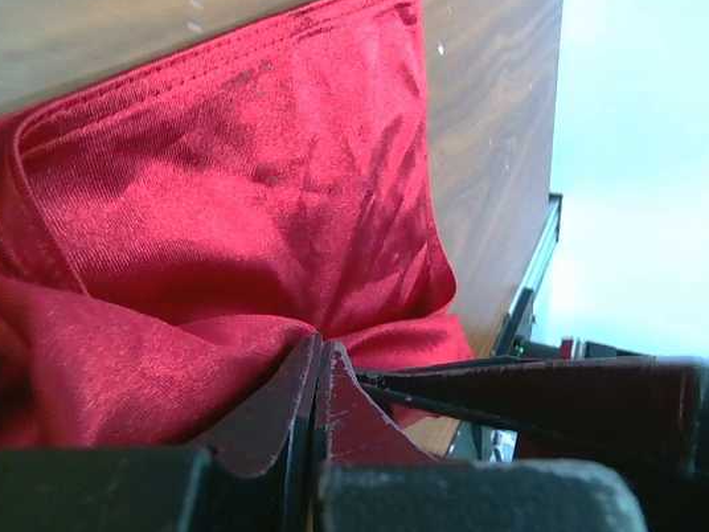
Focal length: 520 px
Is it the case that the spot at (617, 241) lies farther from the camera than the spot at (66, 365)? Yes.
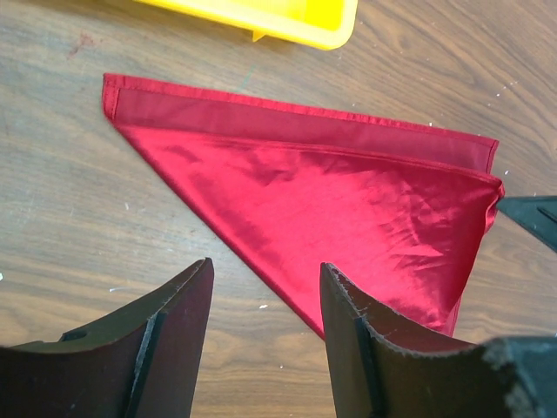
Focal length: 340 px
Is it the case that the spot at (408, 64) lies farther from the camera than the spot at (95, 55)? Yes.
